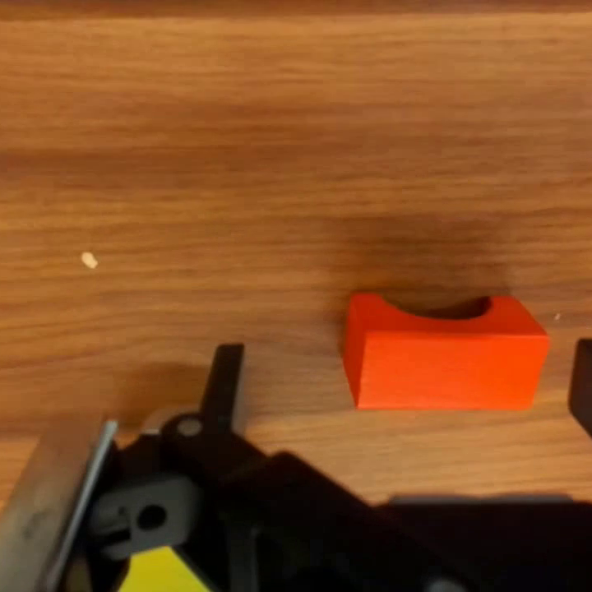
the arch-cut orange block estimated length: 2.5 inches
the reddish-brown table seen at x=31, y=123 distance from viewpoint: 6.9 inches
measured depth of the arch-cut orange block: 7.3 inches
